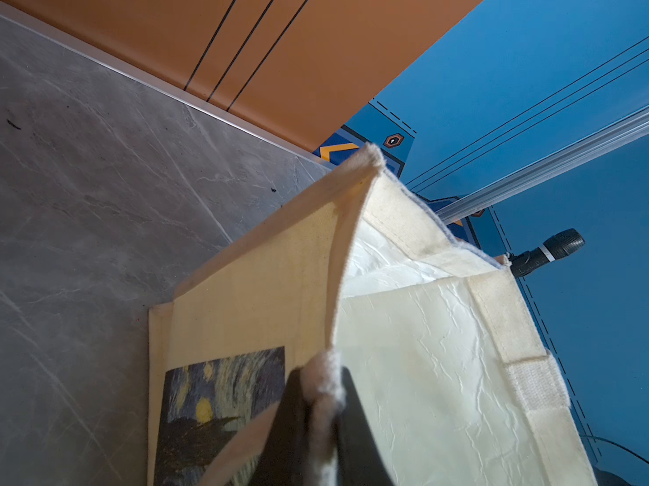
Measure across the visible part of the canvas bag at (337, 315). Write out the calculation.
Actual size ≈ 34.7 cm
Endpoints: (150, 315), (529, 315)
Apparent size = 529 - 150 = 379 px
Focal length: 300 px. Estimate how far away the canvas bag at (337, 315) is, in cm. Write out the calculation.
Depth = focal length × actual size / apparent size = 300 × 34.7 / 379 = 27.5 cm
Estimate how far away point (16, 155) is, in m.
0.27
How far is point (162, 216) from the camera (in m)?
0.35
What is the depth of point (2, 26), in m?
0.31
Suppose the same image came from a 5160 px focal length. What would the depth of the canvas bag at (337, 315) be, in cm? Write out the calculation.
Depth = focal length × actual size / apparent size = 5160 × 34.7 / 379 = 472.4 cm
